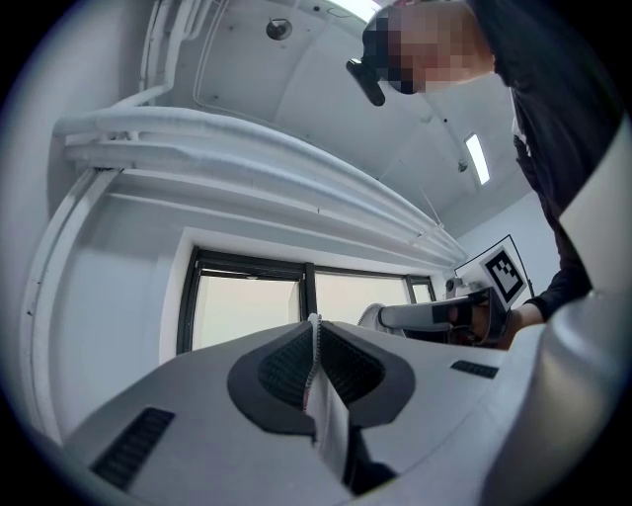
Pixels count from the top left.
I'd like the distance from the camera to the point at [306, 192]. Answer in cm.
The point at [306, 192] sits about 85.9 cm away.
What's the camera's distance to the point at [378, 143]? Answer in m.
1.713 m, roughly.
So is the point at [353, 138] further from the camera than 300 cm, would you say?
no
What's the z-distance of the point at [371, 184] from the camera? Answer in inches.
About 33.3 in from the camera.
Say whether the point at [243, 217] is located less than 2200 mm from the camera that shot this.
yes
